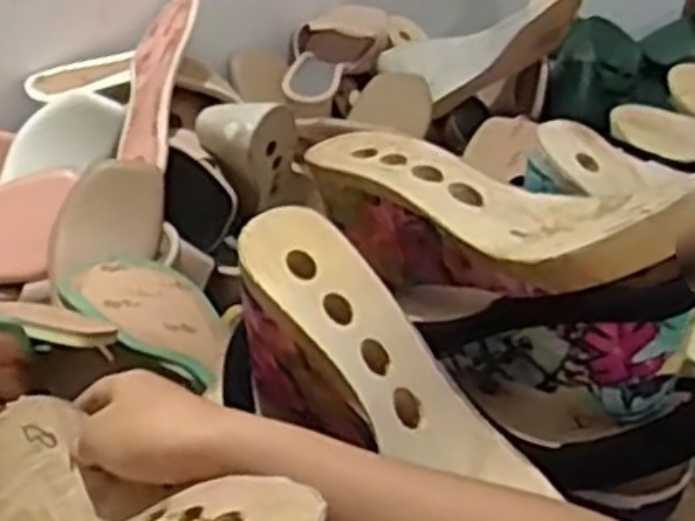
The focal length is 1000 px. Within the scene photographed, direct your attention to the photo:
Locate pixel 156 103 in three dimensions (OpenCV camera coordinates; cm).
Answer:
(-17.0, -14.0, 88.1)

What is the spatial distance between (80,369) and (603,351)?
1.308ft

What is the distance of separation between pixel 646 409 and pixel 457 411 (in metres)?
0.100

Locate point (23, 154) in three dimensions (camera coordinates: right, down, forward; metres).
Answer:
(-0.300, -0.098, 0.908)

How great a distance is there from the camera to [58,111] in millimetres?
900

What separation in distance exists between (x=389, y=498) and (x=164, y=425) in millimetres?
109

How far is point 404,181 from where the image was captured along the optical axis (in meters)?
0.576

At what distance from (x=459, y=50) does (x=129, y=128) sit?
0.441 metres

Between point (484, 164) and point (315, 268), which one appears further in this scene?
point (484, 164)

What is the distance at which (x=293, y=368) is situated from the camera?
501mm

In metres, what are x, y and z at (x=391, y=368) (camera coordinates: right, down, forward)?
(0.021, 0.053, 0.501)

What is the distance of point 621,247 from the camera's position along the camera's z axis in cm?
49.3

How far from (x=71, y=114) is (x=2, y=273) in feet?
0.565

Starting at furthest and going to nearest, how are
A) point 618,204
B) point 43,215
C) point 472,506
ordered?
point 43,215
point 618,204
point 472,506

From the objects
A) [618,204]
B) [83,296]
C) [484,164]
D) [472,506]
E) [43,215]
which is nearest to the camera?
[472,506]

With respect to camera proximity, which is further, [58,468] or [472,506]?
[58,468]

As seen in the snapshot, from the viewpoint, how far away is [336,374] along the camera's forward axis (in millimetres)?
478

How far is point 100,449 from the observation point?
0.449 meters

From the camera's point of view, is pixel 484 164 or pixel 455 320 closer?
pixel 455 320

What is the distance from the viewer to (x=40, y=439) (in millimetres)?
514

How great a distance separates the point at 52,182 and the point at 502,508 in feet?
1.888

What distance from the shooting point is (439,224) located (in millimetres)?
550

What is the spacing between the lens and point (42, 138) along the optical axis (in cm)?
90.4
